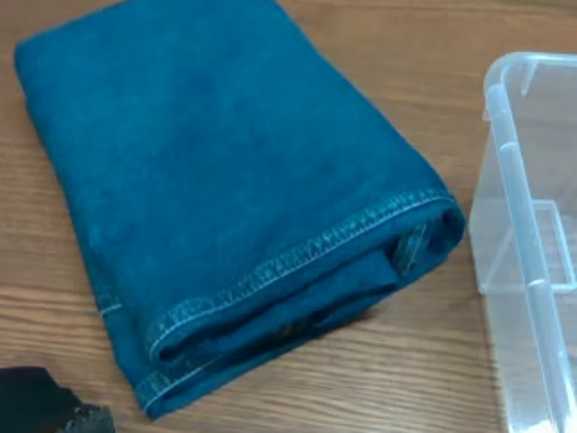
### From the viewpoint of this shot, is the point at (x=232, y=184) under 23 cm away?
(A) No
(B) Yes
(A)

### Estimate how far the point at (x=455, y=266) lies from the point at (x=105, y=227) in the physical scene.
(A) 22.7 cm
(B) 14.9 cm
(A)

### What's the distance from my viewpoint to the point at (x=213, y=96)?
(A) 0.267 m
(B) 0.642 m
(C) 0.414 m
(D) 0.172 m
(C)

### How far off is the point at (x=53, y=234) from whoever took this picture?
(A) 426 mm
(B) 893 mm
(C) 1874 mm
(A)

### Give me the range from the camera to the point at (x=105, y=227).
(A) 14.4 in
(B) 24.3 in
(A)

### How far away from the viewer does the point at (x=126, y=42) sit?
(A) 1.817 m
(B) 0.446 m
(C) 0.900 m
(B)

